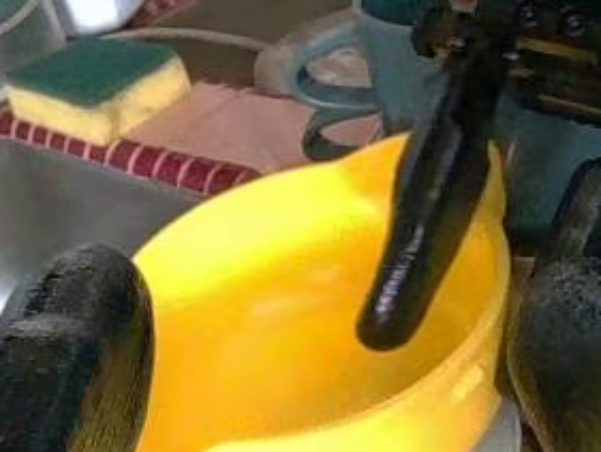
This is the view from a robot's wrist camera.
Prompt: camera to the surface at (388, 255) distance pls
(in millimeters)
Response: It's roughly 210 mm from the lens.

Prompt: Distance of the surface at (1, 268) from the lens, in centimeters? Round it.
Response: Around 57 cm.

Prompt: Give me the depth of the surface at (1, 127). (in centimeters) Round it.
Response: The surface at (1, 127) sits about 53 cm away.

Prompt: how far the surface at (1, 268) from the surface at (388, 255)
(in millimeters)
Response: 421 mm

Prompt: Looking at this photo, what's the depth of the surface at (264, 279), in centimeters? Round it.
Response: 27 cm, roughly.

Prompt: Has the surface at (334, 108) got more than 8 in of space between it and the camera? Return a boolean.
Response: True

